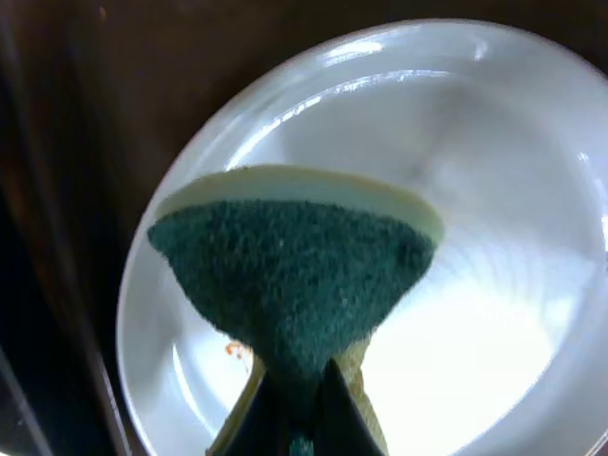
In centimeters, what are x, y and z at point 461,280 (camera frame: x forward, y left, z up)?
(16.5, -6.1, -2.0)

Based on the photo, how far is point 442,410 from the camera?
0.587 feet

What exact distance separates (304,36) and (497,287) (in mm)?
118

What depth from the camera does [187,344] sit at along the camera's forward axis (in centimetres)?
15.1

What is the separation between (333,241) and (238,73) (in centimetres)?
8.2

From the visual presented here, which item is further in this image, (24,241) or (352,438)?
(24,241)

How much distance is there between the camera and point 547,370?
0.599ft

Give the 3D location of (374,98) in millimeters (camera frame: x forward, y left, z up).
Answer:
(141, -23, 42)

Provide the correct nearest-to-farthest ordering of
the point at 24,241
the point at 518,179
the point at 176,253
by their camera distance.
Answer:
the point at 176,253, the point at 24,241, the point at 518,179

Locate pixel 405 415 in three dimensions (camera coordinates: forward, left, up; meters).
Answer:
(0.177, -0.042, -0.078)

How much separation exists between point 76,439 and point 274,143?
0.417 feet

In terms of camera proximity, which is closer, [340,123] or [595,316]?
[340,123]

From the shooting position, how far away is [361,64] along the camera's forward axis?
13.3cm

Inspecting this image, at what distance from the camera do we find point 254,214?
0.072m

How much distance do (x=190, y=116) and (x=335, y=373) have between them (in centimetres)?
9.1

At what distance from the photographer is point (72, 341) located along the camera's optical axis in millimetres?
144

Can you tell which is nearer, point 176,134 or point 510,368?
point 176,134

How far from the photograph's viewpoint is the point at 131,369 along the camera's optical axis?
140mm

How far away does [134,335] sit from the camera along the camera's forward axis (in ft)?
0.456

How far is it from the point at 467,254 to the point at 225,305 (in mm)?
114

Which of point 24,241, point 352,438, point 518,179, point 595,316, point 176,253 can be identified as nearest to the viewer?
point 352,438

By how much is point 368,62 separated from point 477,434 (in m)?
0.161

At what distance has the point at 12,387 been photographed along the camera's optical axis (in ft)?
0.476
